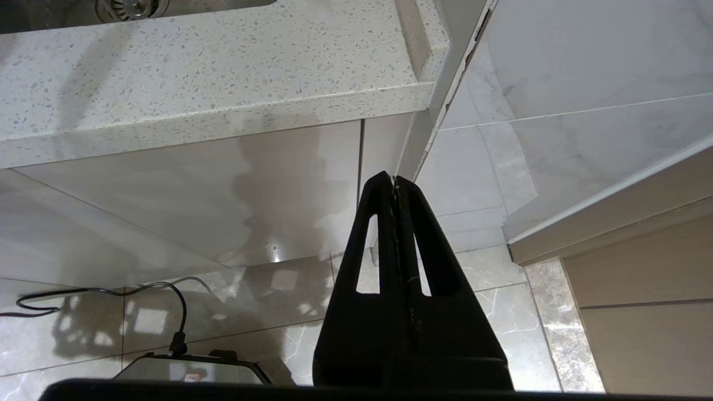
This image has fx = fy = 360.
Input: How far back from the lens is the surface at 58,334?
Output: 104.0 cm
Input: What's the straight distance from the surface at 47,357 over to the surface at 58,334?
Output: 6.4 cm
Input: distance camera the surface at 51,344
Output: 103.4 cm
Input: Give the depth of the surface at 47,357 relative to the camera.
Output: 102.6 cm
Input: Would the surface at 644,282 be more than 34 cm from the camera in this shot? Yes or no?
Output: yes
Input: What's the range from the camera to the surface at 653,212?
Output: 62.9 cm
